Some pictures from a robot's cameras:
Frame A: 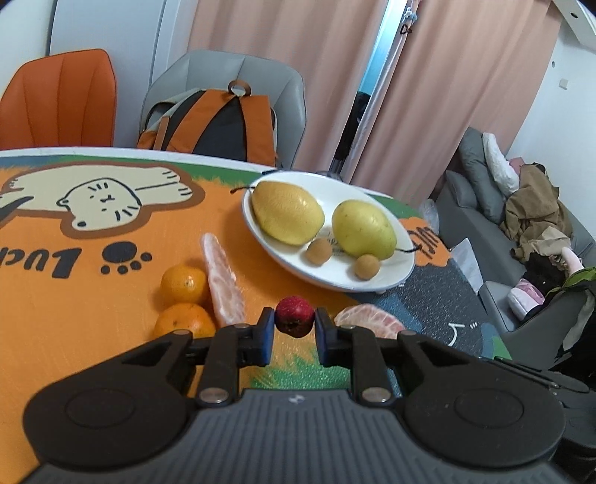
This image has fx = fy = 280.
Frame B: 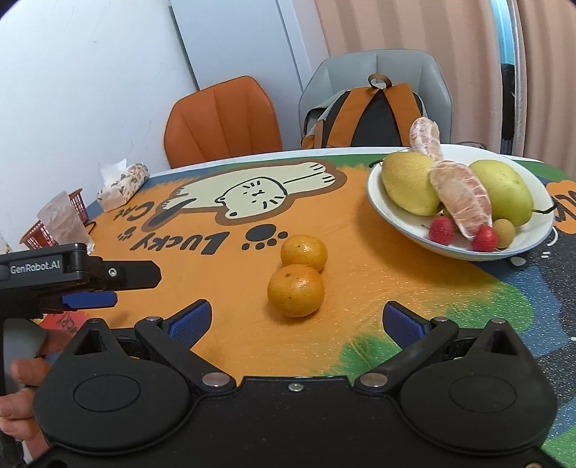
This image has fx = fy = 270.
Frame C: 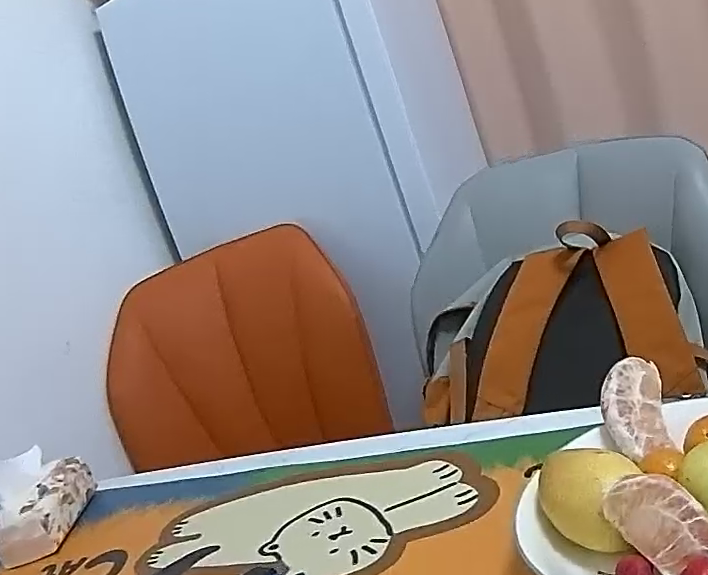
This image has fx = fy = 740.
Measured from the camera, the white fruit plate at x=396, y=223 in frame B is 0.210 m away.
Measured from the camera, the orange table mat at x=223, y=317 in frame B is 0.229 m away.
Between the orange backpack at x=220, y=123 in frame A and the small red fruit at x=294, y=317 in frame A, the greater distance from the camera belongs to the orange backpack.
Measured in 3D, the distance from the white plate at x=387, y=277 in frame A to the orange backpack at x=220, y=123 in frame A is 0.549 m.
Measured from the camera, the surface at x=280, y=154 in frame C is 1.328 m away.
